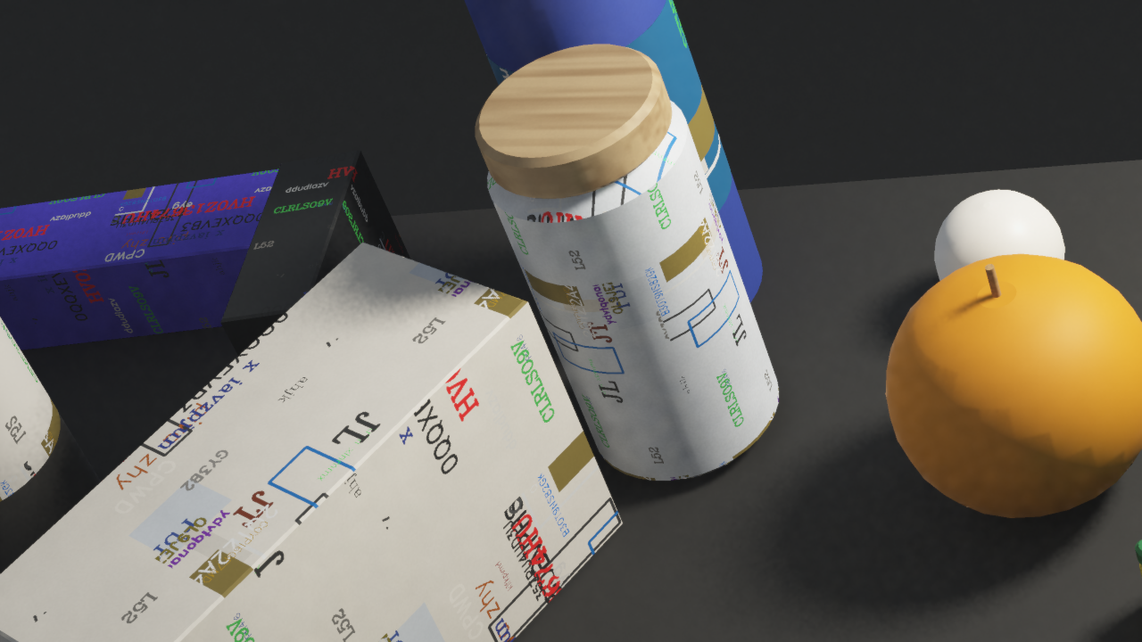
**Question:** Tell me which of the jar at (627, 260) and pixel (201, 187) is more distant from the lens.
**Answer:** pixel (201, 187)

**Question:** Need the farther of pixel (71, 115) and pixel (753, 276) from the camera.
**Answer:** pixel (71, 115)

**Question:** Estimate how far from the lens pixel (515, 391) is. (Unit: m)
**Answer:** 0.681

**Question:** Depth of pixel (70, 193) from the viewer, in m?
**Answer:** 2.287

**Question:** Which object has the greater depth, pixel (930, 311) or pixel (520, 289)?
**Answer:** pixel (520, 289)

